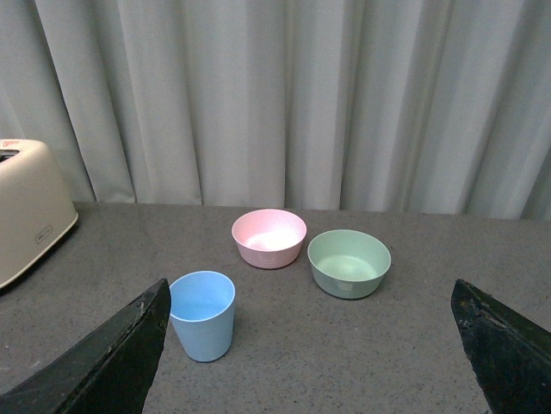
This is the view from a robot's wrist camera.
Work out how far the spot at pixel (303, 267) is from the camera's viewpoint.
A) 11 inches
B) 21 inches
B) 21 inches
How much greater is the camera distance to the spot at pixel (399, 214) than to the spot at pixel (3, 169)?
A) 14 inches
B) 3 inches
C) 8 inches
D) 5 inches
C) 8 inches
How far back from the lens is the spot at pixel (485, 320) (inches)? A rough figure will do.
3 inches
